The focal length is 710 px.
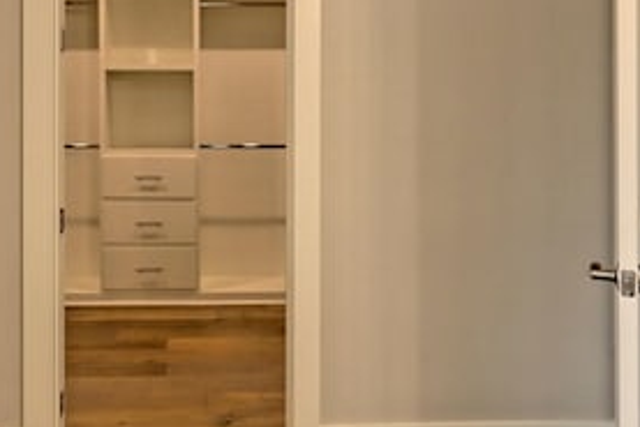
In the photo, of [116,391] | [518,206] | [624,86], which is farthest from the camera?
[116,391]

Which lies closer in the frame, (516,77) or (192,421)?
(516,77)

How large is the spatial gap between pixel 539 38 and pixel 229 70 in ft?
9.11

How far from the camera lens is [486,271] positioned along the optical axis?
257cm

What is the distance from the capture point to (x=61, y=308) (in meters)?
2.36

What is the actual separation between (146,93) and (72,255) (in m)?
1.23

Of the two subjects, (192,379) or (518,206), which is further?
(192,379)

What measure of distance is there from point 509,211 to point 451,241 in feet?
0.74

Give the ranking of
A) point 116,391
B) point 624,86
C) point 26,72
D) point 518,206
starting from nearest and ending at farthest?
point 624,86 → point 26,72 → point 518,206 → point 116,391

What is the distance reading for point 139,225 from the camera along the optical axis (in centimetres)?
457

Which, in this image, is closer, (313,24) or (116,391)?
(313,24)

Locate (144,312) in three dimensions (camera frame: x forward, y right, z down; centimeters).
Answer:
(450, -112, 62)

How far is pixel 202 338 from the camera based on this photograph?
13.3ft

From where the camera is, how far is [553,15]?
8.16ft

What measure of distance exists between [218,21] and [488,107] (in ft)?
9.26

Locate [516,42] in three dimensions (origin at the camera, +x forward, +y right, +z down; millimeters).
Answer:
(2480, 666, -596)

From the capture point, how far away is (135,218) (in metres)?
4.56

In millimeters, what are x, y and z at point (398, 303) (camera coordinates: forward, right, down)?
(2519, 253, 292)

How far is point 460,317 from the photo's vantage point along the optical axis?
2.57 metres

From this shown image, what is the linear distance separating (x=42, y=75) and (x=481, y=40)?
4.88ft

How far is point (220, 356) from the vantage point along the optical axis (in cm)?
380

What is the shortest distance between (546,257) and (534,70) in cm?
64

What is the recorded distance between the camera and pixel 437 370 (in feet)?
8.43
